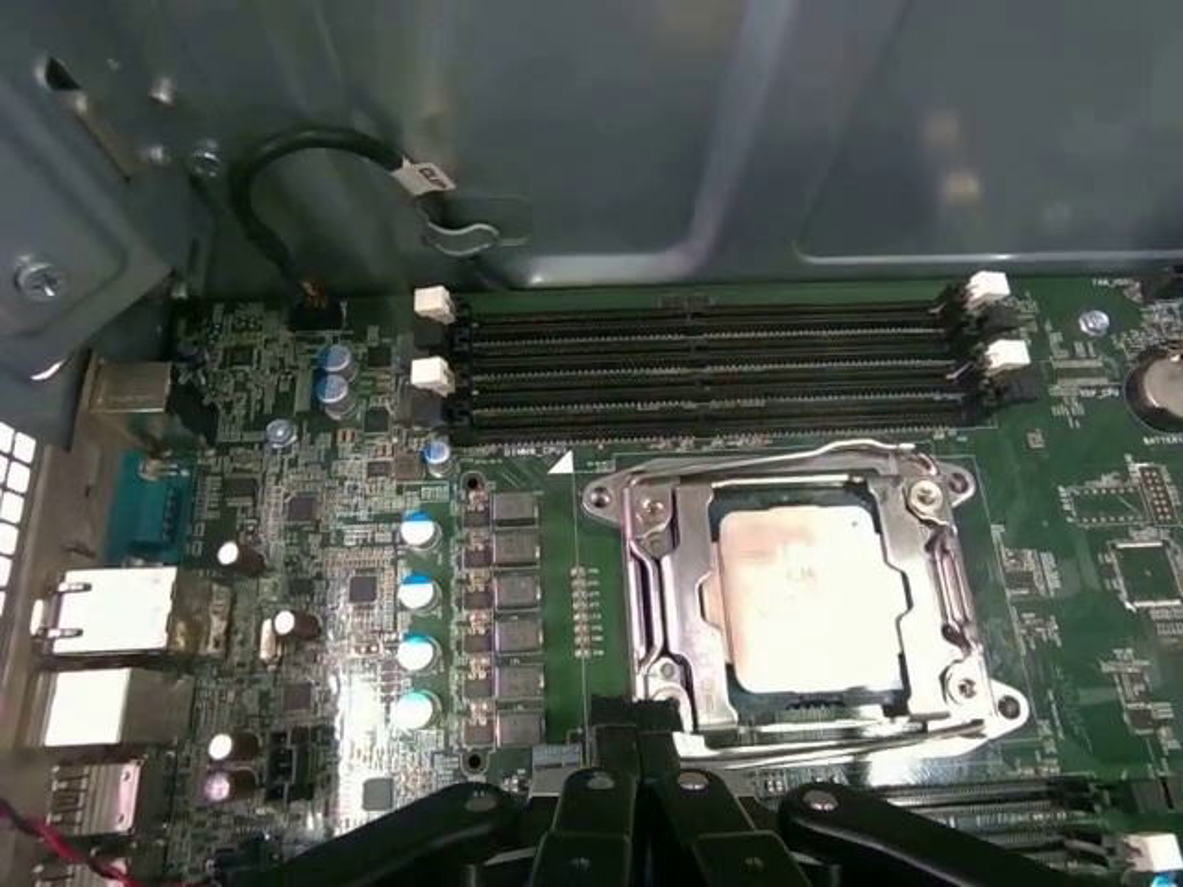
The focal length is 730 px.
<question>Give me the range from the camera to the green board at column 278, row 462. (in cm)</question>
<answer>Approx. 19 centimetres</answer>
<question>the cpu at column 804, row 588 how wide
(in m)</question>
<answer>Approx. 0.05 metres</answer>
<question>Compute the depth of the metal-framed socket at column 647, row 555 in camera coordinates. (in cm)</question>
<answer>Approx. 18 centimetres</answer>
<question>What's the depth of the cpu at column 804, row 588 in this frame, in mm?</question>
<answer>Approx. 176 millimetres</answer>
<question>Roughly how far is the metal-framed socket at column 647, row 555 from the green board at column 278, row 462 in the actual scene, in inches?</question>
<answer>Approx. 4 inches</answer>
